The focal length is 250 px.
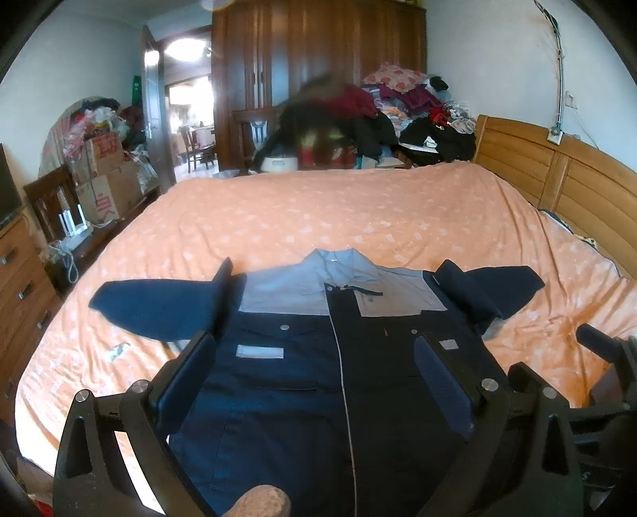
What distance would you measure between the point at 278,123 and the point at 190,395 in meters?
1.969

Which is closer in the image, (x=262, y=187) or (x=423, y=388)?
(x=423, y=388)

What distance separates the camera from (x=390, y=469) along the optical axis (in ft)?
0.760

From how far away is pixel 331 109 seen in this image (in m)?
1.489

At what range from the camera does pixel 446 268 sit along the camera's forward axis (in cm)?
59.4

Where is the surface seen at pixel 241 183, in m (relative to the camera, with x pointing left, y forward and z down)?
(0.403, 1.216, -0.429)

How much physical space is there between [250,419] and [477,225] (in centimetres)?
95.6

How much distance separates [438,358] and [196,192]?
1317 mm

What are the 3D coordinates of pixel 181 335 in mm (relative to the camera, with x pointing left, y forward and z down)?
(257, 405, 134)

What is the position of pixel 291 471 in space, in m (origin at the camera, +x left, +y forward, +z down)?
(0.034, 0.233, 0.267)

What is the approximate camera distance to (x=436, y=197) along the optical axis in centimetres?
106.0

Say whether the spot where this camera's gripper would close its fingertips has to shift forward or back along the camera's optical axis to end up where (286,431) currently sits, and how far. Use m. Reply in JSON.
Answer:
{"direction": "forward", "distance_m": 0.154}

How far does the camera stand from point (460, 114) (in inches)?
54.92

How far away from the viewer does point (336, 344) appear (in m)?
0.426

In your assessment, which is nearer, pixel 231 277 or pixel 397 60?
pixel 231 277

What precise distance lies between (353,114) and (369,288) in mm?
1468

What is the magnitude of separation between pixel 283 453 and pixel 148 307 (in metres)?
0.428

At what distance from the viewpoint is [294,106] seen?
1.539 meters

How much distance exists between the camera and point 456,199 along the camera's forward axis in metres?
0.986

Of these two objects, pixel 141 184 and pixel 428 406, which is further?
pixel 141 184

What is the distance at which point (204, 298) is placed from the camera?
46.8cm

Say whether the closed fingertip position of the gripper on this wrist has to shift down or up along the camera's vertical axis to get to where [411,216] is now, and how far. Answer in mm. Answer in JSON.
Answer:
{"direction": "up", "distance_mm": 224}

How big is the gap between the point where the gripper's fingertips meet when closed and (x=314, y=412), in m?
0.256

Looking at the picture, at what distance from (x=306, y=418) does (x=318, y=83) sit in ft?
6.997

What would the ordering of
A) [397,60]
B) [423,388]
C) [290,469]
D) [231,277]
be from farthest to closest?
[397,60] > [231,277] > [423,388] > [290,469]

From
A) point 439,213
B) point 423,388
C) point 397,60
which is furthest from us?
point 397,60

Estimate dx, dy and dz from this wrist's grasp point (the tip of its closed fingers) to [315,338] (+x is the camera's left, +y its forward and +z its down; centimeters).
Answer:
(0.4, 30.4, 9.8)
